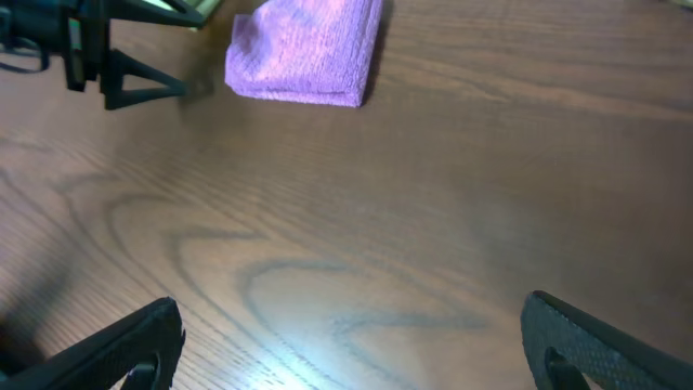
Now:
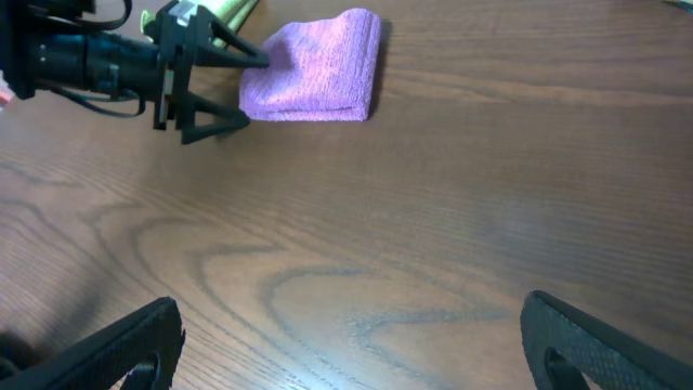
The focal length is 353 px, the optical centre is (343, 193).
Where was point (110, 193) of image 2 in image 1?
[84, 162]
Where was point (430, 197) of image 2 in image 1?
[420, 196]
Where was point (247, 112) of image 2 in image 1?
[233, 87]
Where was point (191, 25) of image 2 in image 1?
out of view
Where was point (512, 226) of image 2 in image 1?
[501, 234]
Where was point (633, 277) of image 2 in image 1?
[617, 296]
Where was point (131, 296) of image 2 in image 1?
[104, 274]
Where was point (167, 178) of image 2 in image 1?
[145, 151]
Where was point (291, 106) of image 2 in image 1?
[281, 86]
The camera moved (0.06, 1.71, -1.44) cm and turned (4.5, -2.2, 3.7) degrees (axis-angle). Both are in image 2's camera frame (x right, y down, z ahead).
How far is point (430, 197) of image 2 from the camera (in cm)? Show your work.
Same point in image 1: (420, 196)
Lens distortion: small
Without the rotation = (420, 196) rotated by (-4.5, 2.2, -3.7) degrees = (436, 218)
Disparity in y = 218 - 197 = 21 px
Pixels from centre = 218 - 193 = 25 px
Depth = (focal length * move down - pixels from centre * move ahead) / disparity = (353 * 1.71 - 25 * (-1.44)) / 21 = (603.63 - (-36)) / 21 = 639.63 / 21 = 30.5 cm
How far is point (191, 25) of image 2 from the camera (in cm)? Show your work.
Same point in image 1: out of view, so can't triangulate
Estimated depth: about 30.9 cm
